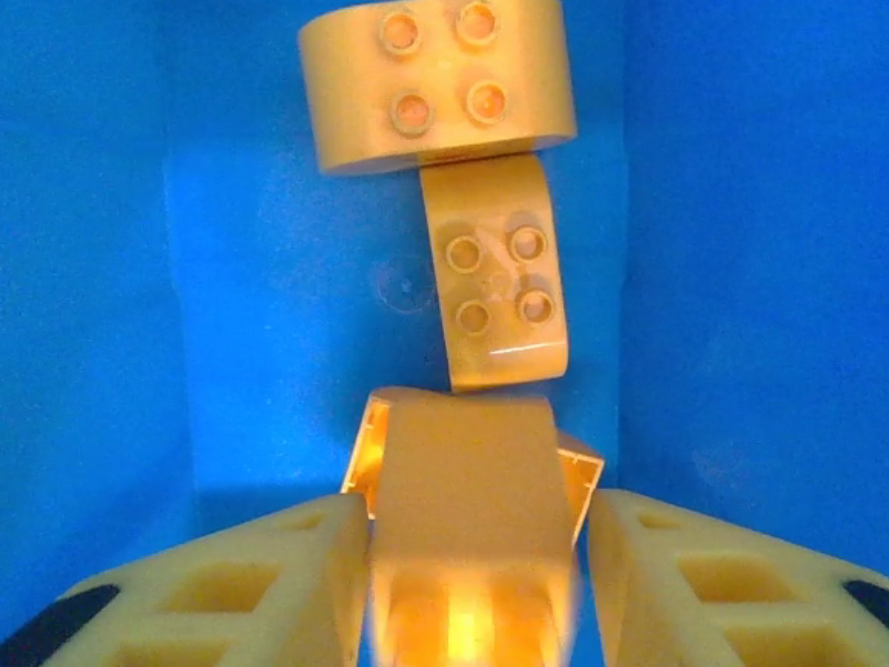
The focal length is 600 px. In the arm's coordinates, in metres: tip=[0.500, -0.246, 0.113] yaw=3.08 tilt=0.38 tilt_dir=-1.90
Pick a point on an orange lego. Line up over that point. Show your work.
Orange lego: at (470, 475)
Spot straight below the gripper: (476, 525)
Gap right in the picture ≈ 0.000 m
Gap up in the picture ≈ 0.003 m
Picture right, in the arm's axes = (cos(yaw), sin(yaw)) = (cos(3.08), sin(3.08)) = (-0.998, 0.062)
Picture up, in the arm's axes = (-sin(yaw), cos(yaw)) = (-0.062, -0.998)
Move = gap right × picture right + gap up × picture up = 0.000 × (-0.998, 0.062) + 0.003 × (-0.062, -0.998) = (0.000, -0.003) m
Target = tip + move = (0.500, -0.246) + (0.000, -0.003) = (0.500, -0.249) m
Length of the move = √(0.000² + (-0.003)²) = 0.003 m
Lined up before moving (within 0.02 m)? 0.003 < 0.02, so yes
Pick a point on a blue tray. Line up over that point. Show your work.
Blue tray: at (768, 237)
Spot straight below the gripper: (476, 525)
Gap right in the picture ≈ 0.052 m
Gap up in the picture ≈ 0.044 m
Picture right, in the arm's axes = (cos(yaw), sin(yaw)) = (cos(3.08), sin(3.08)) = (-0.998, 0.062)
Picture up, in the arm's axes = (-sin(yaw), cos(yaw)) = (-0.062, -0.998)
Move = gap right × picture right + gap up × picture up = 0.052 × (-0.998, 0.062) + 0.044 × (-0.062, -0.998) = (-0.055, -0.041) m
Target = tip + move = (0.500, -0.246) + (-0.055, -0.041) = (0.445, -0.287) m
Length of the move = √((-0.055)² + (-0.041)²) = 0.069 m
Lined up before moving (within 0.02 m)? 0.069 ≥ 0.02, so no
